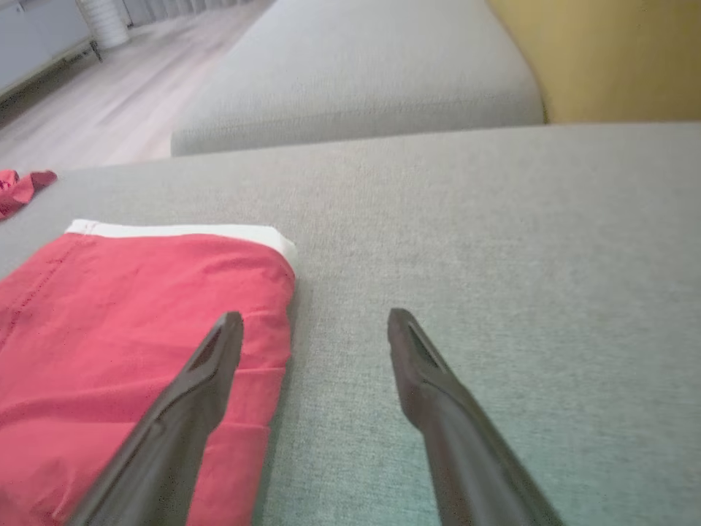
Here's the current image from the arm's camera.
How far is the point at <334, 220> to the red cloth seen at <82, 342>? 17 cm
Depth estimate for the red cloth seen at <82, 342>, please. 16 cm
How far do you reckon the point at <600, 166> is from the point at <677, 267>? 10 cm
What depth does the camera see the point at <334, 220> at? 25 cm
